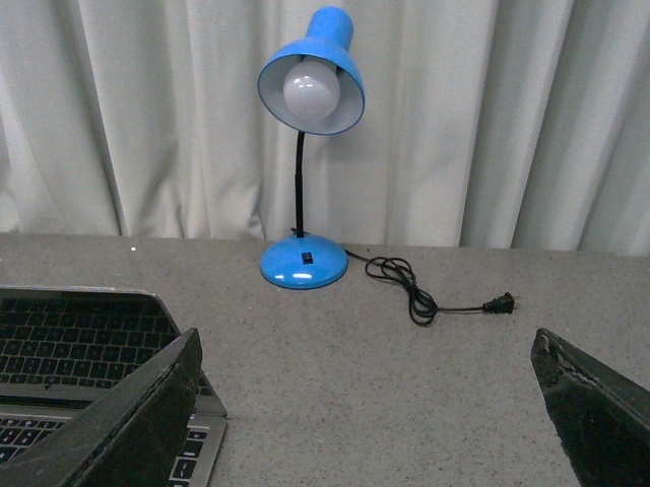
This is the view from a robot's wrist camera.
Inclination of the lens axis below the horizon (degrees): 30°
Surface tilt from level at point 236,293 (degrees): 0°
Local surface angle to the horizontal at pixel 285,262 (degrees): 20°
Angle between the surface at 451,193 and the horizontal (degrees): 89°
